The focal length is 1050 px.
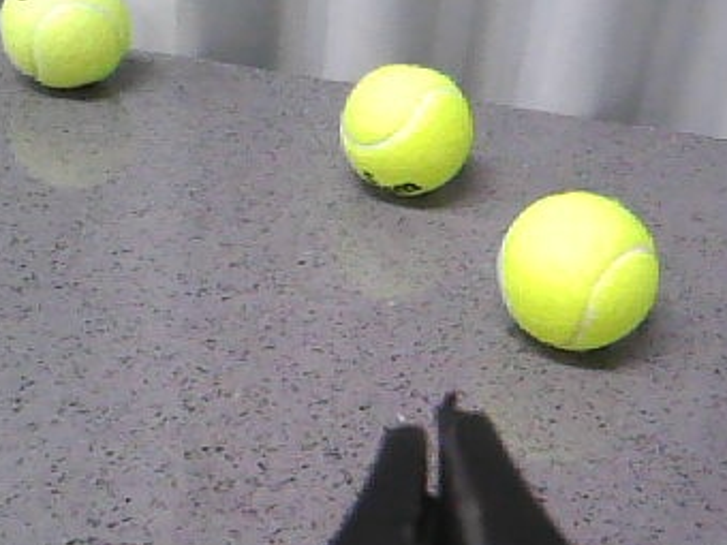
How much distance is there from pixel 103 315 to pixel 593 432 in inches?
8.00

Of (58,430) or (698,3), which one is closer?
(58,430)

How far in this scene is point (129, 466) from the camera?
0.37 metres

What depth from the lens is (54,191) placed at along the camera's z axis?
1.696ft

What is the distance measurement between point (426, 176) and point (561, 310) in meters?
0.13

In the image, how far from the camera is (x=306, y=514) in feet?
1.19

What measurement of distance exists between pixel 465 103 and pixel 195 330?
190 millimetres

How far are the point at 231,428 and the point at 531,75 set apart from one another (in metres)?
0.36

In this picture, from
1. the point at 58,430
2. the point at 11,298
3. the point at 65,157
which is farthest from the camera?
the point at 65,157

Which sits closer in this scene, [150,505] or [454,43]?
[150,505]

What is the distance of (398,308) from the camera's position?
464 millimetres

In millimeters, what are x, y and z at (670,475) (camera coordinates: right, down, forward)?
(114, 76, 393)

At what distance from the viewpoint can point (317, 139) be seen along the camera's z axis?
0.59m

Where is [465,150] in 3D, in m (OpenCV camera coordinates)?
(0.052, -0.063, 0.539)

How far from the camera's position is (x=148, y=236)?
0.49 m

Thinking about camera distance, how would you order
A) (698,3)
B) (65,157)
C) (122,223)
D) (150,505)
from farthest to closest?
(698,3) > (65,157) > (122,223) > (150,505)

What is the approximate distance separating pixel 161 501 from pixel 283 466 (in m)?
0.04

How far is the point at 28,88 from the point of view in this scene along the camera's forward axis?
0.61m

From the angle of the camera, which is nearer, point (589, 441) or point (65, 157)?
point (589, 441)

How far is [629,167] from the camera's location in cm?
60.5

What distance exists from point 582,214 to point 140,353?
0.18m

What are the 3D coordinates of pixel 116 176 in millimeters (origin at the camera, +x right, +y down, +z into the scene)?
(-123, -49, 534)

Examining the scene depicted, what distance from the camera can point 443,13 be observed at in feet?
2.16
